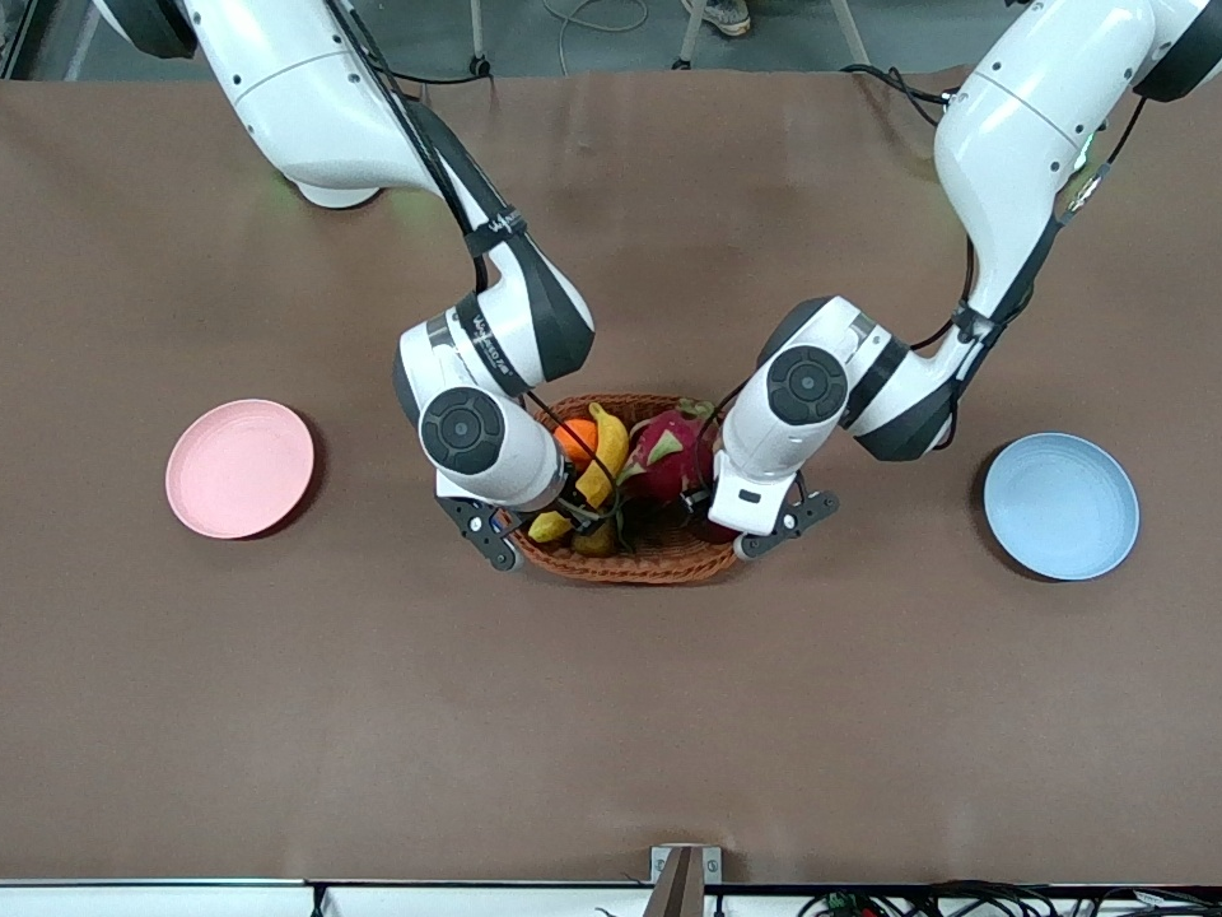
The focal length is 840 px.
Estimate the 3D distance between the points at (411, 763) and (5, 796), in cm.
47.9
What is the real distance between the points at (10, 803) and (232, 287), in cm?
72.1
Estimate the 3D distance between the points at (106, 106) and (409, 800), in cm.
121.7
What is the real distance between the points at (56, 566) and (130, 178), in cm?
62.4
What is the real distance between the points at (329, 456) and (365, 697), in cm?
33.1
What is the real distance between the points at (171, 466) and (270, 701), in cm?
35.1
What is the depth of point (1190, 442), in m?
1.135
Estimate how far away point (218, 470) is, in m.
1.141
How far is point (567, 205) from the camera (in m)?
1.283
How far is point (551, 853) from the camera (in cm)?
97.2
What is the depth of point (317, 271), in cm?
126.0
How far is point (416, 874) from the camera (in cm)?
96.5
